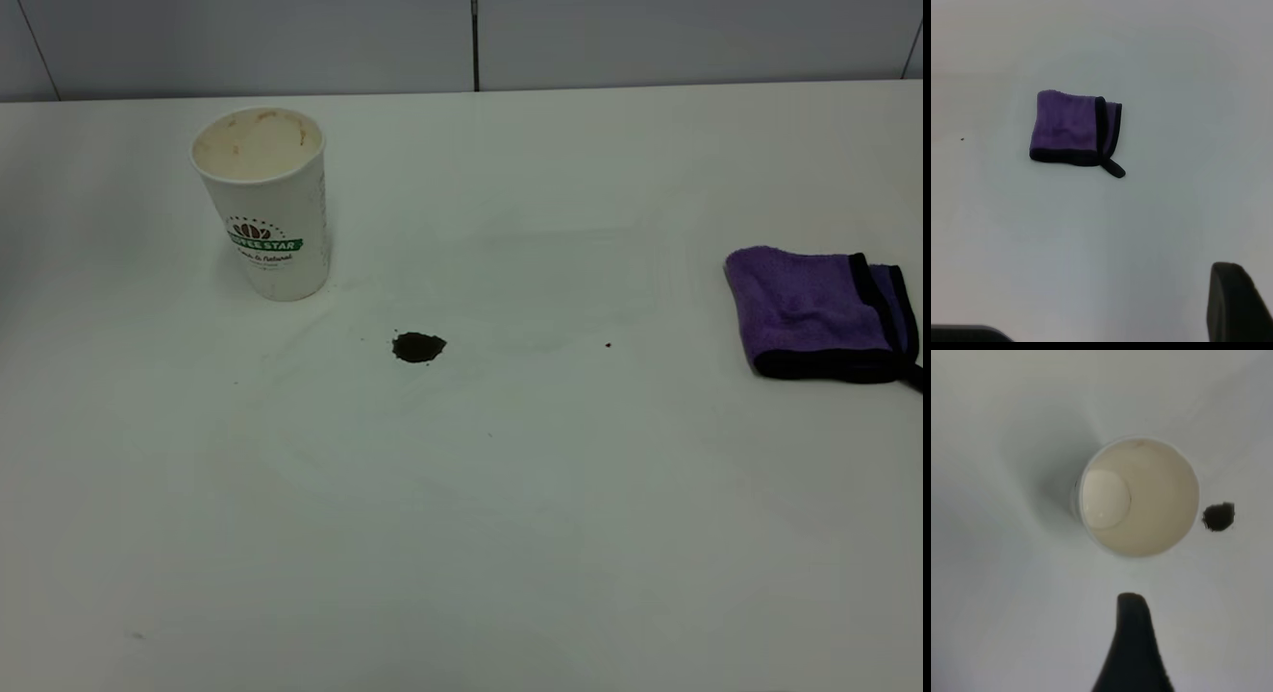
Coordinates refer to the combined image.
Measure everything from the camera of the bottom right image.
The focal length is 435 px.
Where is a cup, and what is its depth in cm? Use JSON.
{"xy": [1139, 496], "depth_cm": 40.1}
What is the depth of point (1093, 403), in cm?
42.3
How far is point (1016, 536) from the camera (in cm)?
41.3
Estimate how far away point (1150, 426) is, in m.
0.436
